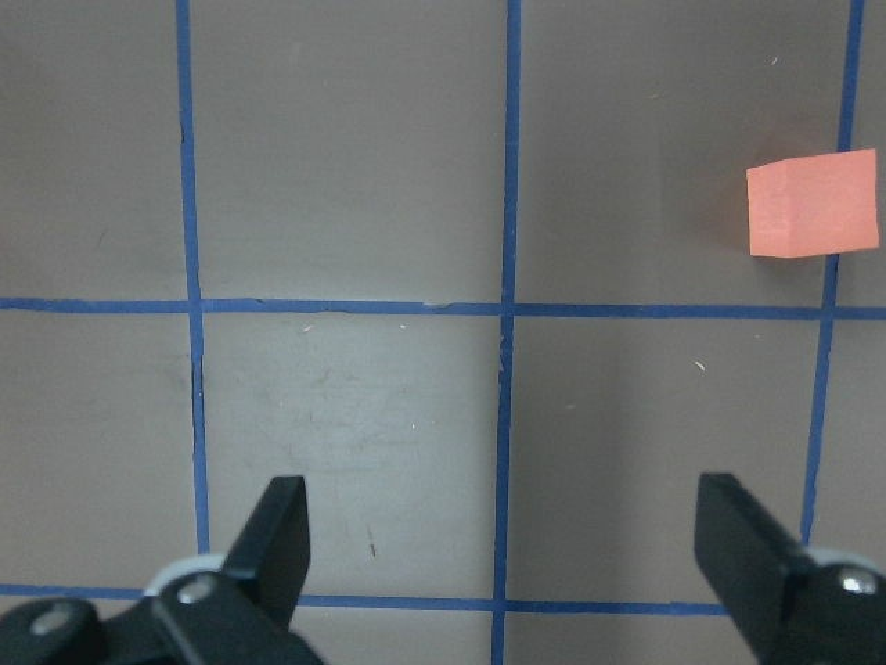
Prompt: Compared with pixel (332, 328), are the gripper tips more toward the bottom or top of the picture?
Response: Bottom.

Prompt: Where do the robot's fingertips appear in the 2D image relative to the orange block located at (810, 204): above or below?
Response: Below.

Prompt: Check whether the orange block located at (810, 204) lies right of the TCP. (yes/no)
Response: Yes.

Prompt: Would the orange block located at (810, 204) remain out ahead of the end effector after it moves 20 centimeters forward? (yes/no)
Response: Yes.

